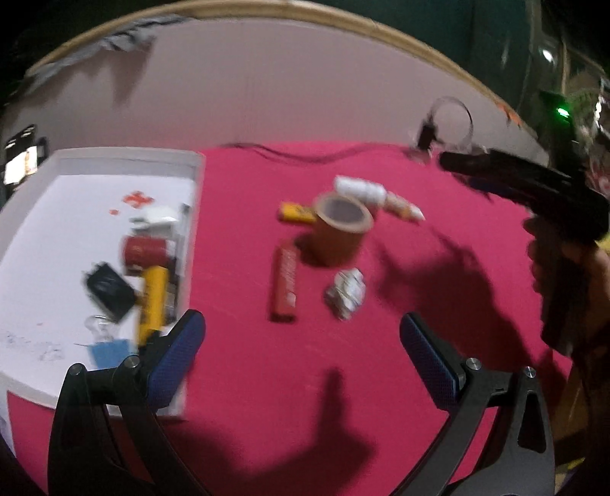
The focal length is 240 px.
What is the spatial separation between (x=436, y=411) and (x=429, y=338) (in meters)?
0.105

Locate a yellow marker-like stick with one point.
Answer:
(153, 301)

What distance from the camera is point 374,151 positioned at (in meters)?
0.459

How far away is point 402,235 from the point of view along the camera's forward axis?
265 millimetres

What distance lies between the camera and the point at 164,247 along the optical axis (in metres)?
0.169

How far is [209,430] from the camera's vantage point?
0.107m

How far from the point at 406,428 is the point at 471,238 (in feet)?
0.929

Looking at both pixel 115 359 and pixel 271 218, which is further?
pixel 271 218

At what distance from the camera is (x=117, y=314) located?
12.7cm

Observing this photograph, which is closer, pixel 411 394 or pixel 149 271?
pixel 411 394

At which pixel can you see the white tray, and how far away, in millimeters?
(191,160), 280 millimeters

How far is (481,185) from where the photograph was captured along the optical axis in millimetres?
207

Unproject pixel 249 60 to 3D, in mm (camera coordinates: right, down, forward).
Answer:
(-89, -320, 294)

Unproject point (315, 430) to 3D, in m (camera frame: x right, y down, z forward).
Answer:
(0.009, 0.116, 0.118)

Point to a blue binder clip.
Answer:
(109, 351)

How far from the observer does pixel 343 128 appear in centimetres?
45.7

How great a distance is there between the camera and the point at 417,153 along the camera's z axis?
454mm

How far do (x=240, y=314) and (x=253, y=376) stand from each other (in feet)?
0.166

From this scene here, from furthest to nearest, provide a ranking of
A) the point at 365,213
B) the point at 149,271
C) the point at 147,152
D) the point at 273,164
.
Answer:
the point at 273,164 > the point at 147,152 > the point at 365,213 > the point at 149,271

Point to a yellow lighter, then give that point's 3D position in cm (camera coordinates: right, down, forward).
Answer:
[296,212], at (-0.6, -4.0, 25.2)

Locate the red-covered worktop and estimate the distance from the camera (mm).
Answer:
(248, 382), 137 mm

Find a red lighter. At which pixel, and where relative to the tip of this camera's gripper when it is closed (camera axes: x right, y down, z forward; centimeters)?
(285,282), offset (-1.3, -0.9, 5.5)

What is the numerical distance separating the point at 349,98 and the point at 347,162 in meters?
0.160
